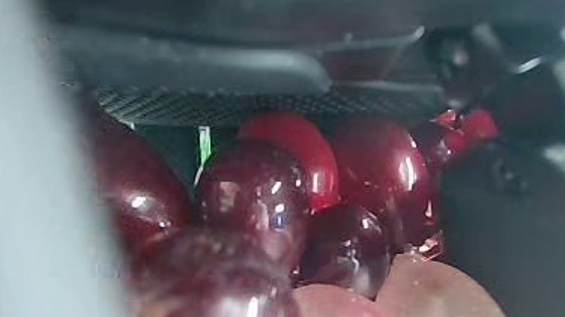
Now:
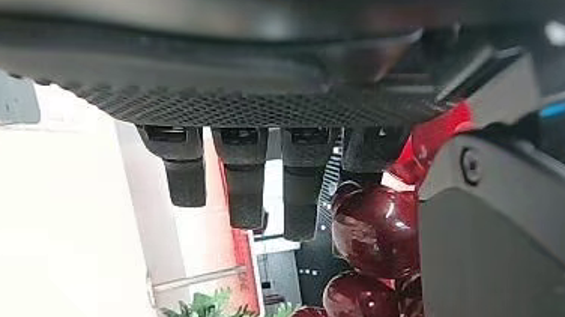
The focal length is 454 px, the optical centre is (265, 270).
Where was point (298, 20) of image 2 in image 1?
on the gripper
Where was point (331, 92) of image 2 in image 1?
on the gripper
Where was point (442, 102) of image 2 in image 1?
on the gripper
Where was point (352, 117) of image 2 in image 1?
on the gripper
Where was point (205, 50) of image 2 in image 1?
on the gripper
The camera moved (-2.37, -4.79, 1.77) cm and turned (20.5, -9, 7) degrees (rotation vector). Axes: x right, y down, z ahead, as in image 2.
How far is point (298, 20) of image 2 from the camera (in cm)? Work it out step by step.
Match in image 1: it moves with the camera, so can't triangulate
Depth by eye ~ 5.1 cm
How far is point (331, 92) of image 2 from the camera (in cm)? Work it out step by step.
Match in image 1: it moves with the camera, so can't triangulate
Depth by eye ~ 6.3 cm
